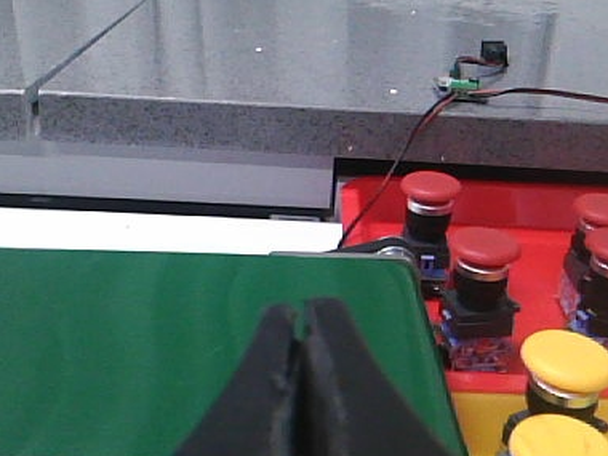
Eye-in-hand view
What's the distance between the surface at (8, 392) and the surface at (151, 125) (inches)? Answer: 11.5
Given the surface at (132, 303) and the surface at (8, 392), return the one farther from the camera. Answer: surface at (132, 303)
depth of the surface at (583, 272)
Report lengths in inches. Answer: 18.7
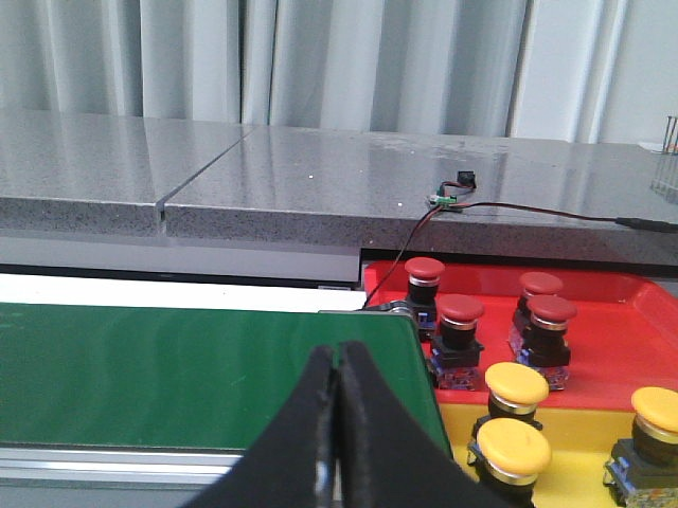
What's the distance between the red tray near (614, 318) and the yellow tray near (582, 445) (inches)? Answer: 9.4
Given the yellow tray near (582, 445) and the red tray near (614, 318), return the one farther from the camera. Answer: red tray
depth of the surface at (252, 289)
Report lengths in inches. Answer: 23.7
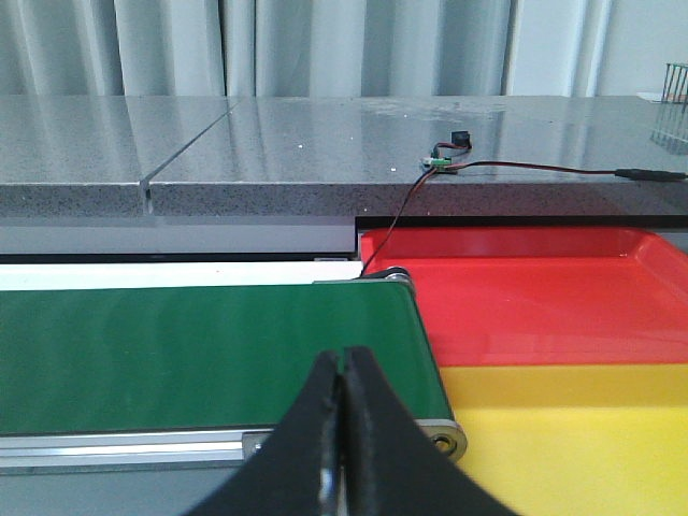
What's the distance between the surface at (396, 347) and the red tray near (538, 290) (inches)? Answer: 10.2
Given the surface at (99, 464) and the red tray near (538, 290), return the one farther from the camera. Answer: red tray near (538, 290)
depth of the surface at (676, 177)
Report lengths in inches. Answer: 21.8
